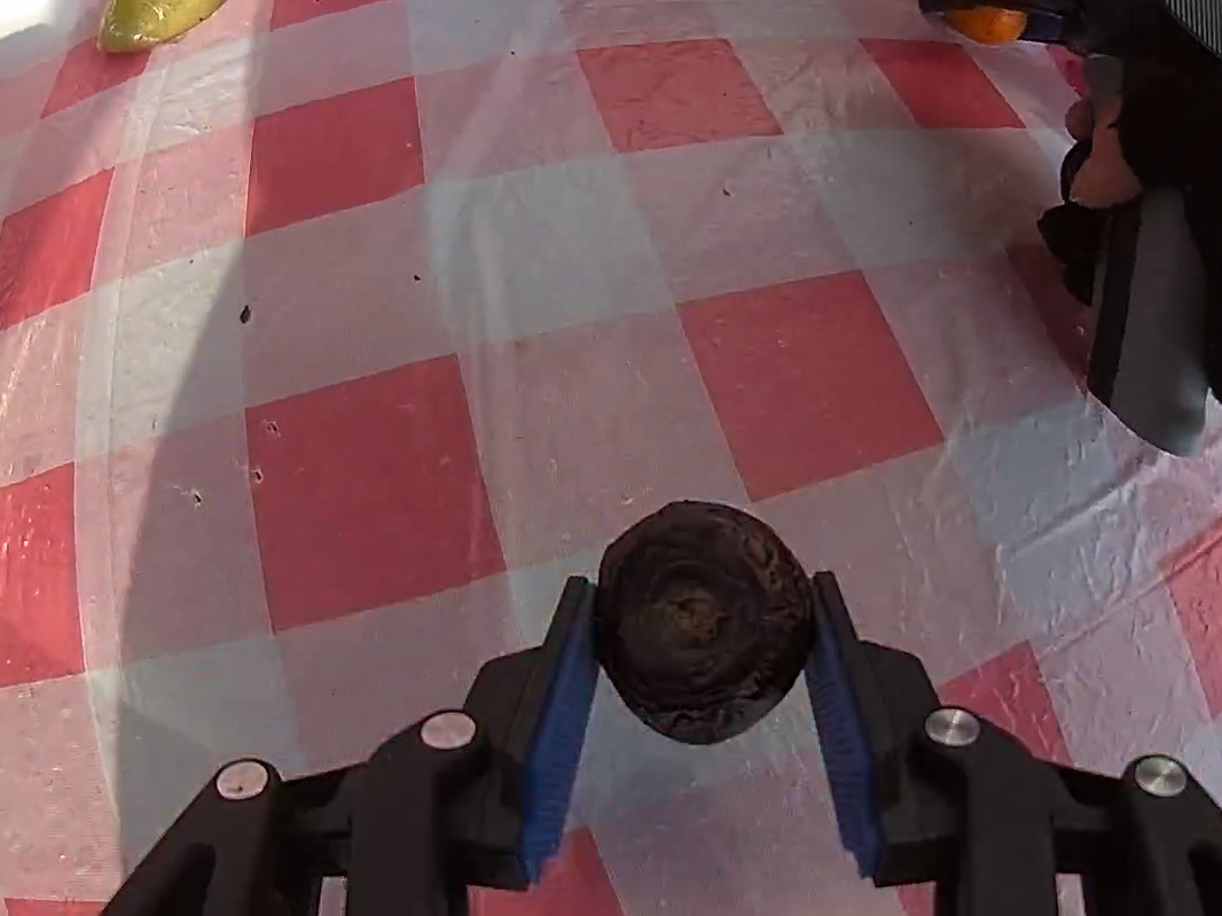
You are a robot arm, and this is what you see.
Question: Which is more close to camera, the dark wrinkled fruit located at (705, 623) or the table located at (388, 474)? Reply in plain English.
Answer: Comparing the dark wrinkled fruit located at (705, 623) and the table located at (388, 474), the smaller distance from the camera belongs to the dark wrinkled fruit.

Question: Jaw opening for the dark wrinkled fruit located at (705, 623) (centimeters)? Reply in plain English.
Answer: The dark wrinkled fruit located at (705, 623) has a width of 3.6 cm.

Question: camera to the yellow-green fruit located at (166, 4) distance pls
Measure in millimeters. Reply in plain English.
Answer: The camera is separated from the yellow-green fruit located at (166, 4) by 181 mm.

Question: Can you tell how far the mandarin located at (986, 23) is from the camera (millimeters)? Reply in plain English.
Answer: Relative to the camera, the mandarin located at (986, 23) sits at a depth of 254 mm.

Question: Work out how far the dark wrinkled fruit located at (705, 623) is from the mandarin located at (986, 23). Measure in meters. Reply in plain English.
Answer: The 3D distance between the dark wrinkled fruit located at (705, 623) and the mandarin located at (986, 23) comes to 0.281 m.

